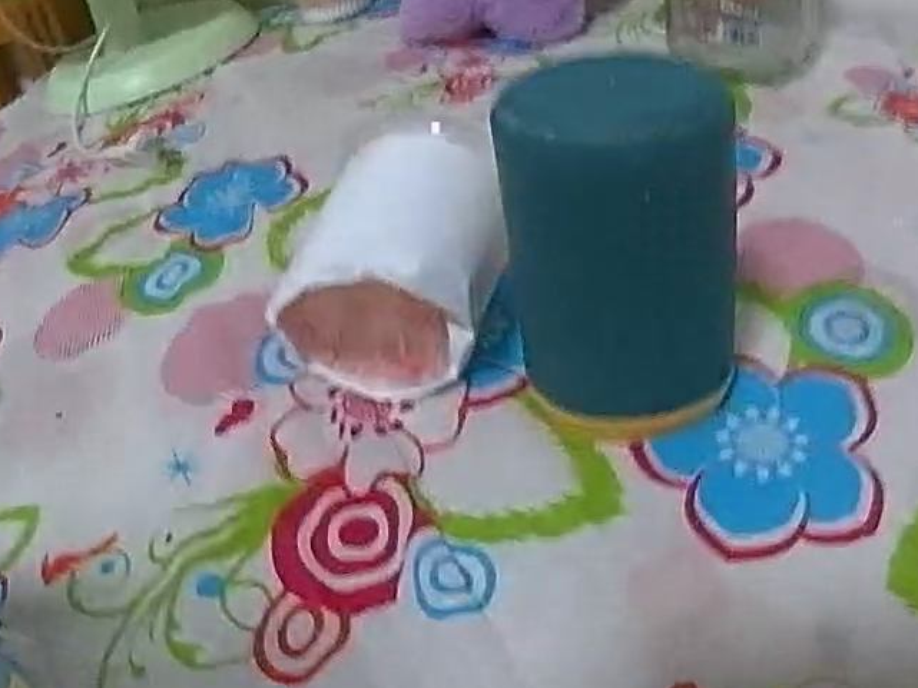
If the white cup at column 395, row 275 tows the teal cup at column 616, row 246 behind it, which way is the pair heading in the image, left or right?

Left

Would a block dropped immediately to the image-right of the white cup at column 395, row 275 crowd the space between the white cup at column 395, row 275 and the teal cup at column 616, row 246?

Yes

